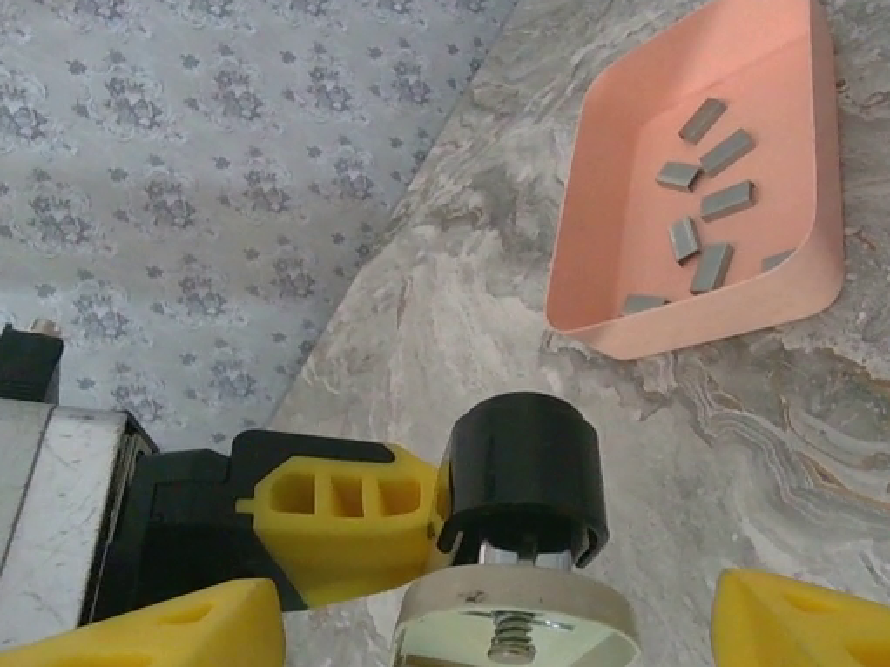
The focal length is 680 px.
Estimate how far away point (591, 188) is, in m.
0.374
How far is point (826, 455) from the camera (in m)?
0.243
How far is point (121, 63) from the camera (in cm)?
56.1
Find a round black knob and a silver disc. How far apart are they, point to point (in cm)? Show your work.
Round black knob: pixel (523, 476), depth ≈ 11.1 cm
Silver disc: pixel (514, 626), depth ≈ 11.3 cm
Difference in the image plane ≈ 2.6 cm
Depth difference = 11.3 - 11.1 = 0.2 cm
Straight-line distance = sqrt(difference in the image plane^2 + depth difference^2) = sqrt(2.6^2 + 0.2^2) = 2.6 cm
